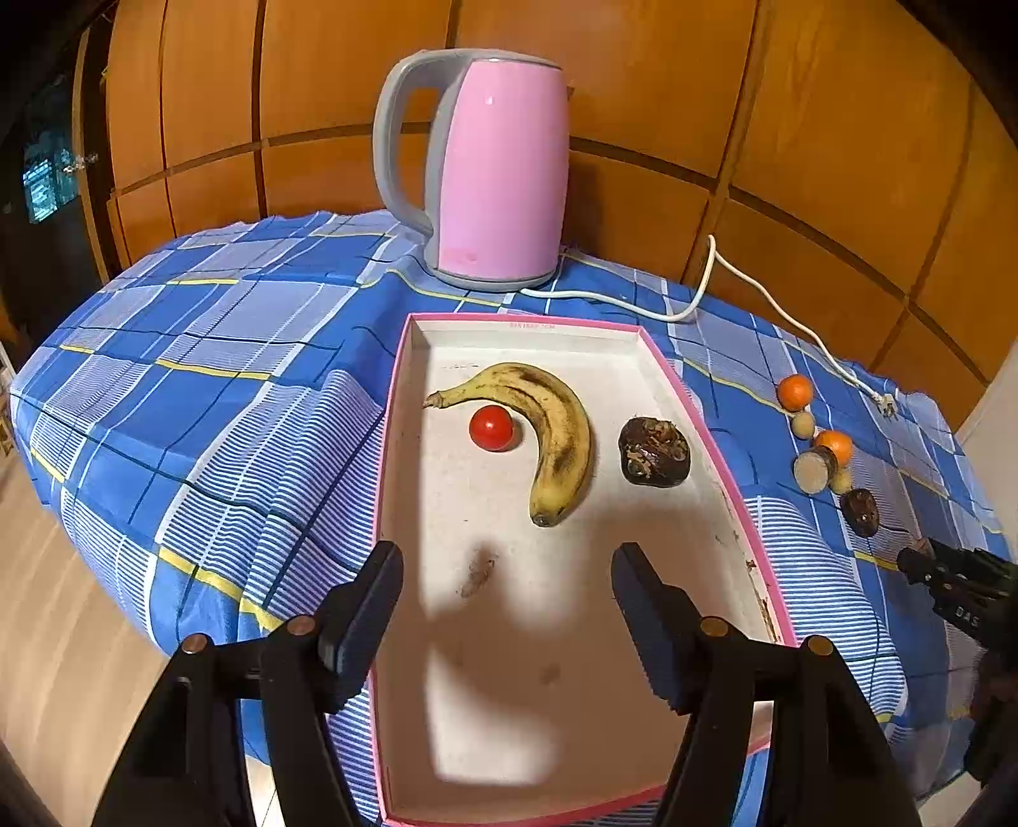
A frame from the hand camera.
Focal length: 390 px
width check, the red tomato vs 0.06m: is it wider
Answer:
no
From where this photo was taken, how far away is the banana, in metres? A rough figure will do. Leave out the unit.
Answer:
0.21
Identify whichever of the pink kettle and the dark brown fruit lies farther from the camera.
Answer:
pink kettle
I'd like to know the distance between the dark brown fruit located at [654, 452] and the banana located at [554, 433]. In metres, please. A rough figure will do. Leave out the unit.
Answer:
0.06
